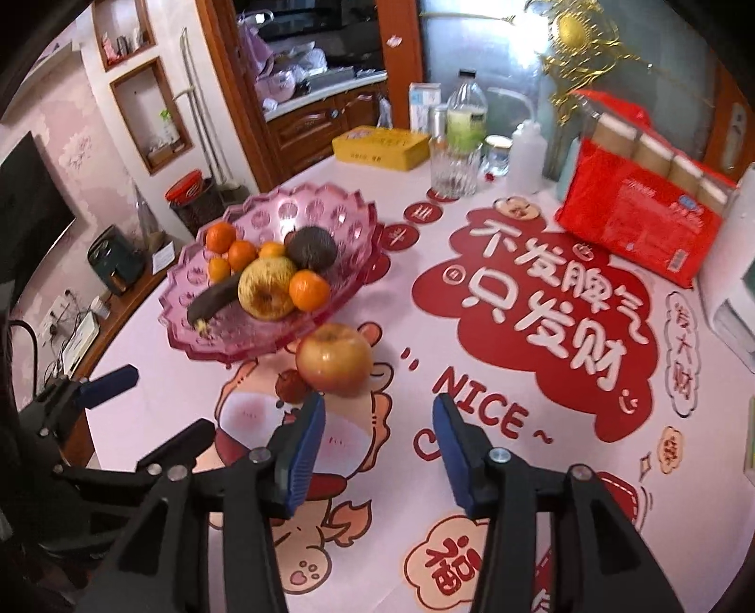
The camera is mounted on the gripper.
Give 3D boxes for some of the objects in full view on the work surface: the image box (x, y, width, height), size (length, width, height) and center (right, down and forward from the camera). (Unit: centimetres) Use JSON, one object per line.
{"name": "red yellow apple", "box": [296, 323, 77, 74], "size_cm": [5.7, 5.2, 5.8], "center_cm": [-3.2, 5.4, 24.3]}

